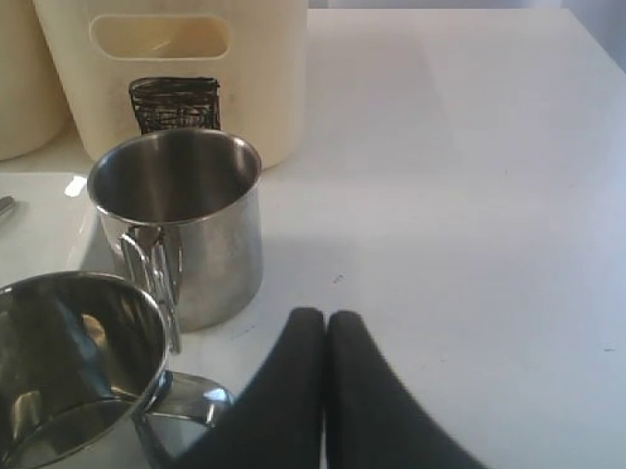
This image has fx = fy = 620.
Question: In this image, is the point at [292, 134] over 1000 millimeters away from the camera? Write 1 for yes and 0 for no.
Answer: 0

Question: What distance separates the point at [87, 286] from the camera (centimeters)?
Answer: 27.8 centimeters or so.

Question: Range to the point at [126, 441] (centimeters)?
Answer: It's roughly 22.3 centimeters from the lens.

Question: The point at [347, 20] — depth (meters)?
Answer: I'd say 0.730 meters.

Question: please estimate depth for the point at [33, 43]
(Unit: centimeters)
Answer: I'd say 47.2 centimeters.

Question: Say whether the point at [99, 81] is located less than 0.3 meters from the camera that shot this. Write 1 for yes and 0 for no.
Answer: 0

